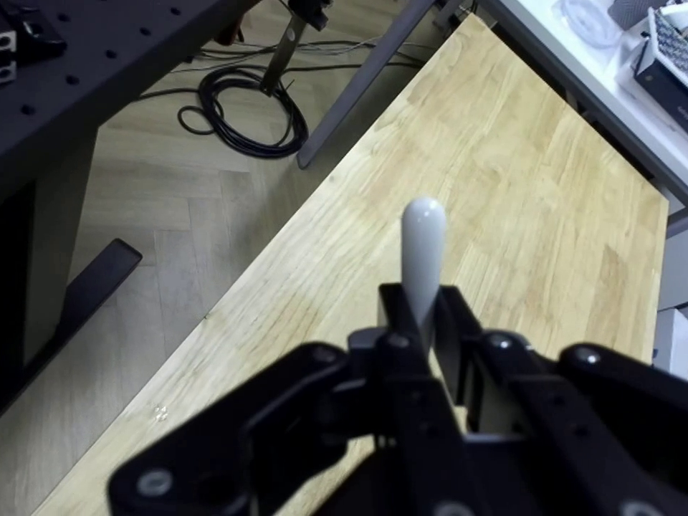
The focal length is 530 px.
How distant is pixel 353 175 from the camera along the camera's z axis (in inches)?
24.43

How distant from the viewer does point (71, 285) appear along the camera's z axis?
3.383 feet

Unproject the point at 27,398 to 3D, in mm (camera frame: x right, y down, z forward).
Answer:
(-580, 257, 944)

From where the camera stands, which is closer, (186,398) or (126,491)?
(126,491)

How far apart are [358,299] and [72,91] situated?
34.5 centimetres

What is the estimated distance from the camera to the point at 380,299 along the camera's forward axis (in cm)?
16.4

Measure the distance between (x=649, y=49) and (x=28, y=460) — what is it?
134.6 centimetres

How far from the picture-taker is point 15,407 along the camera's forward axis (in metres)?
0.93

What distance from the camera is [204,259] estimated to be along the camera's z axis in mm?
1235

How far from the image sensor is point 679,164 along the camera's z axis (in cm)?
102.4

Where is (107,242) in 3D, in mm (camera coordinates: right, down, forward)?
(-517, -34, 1131)

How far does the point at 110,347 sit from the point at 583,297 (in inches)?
34.31

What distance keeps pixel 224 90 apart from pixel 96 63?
1.29 m

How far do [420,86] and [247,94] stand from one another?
878 millimetres

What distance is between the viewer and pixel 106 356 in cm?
104.0

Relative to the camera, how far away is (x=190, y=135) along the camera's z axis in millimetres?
1365

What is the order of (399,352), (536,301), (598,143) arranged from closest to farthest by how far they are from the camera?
(399,352) < (536,301) < (598,143)

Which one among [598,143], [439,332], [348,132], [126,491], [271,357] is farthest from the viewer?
[348,132]

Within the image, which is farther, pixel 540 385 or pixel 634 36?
pixel 634 36

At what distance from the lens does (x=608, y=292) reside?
77.9cm

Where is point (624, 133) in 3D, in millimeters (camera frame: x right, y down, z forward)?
(541, -240, 1035)

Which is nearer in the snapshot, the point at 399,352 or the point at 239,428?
the point at 239,428

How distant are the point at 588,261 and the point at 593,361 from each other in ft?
2.41
